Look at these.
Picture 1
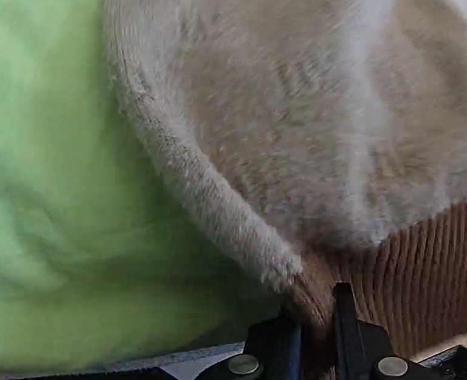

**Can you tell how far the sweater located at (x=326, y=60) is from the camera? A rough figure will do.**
14cm

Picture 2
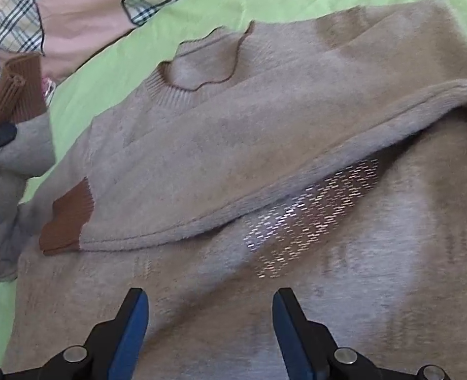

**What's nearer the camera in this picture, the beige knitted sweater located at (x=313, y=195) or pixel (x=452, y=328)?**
Pixel (x=452, y=328)

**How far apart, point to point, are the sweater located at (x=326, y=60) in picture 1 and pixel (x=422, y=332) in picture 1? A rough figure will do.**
11cm

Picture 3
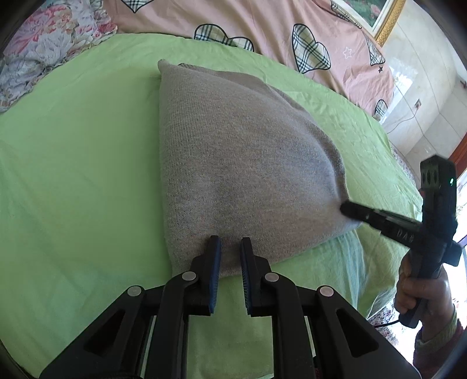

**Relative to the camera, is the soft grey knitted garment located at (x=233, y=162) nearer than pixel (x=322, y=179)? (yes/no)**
Yes

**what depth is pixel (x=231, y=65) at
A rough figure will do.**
36cm

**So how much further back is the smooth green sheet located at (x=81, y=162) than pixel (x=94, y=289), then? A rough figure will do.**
4cm

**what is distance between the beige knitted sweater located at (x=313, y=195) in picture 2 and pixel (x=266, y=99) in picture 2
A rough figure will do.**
10cm

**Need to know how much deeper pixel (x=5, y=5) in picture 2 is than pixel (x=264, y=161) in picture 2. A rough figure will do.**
22cm

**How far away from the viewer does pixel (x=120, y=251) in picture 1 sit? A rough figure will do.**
11cm

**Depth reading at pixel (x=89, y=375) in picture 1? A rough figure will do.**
11cm

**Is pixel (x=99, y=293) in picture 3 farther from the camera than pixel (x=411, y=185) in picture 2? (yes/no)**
No

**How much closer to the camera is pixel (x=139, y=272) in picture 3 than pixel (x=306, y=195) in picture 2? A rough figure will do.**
7cm

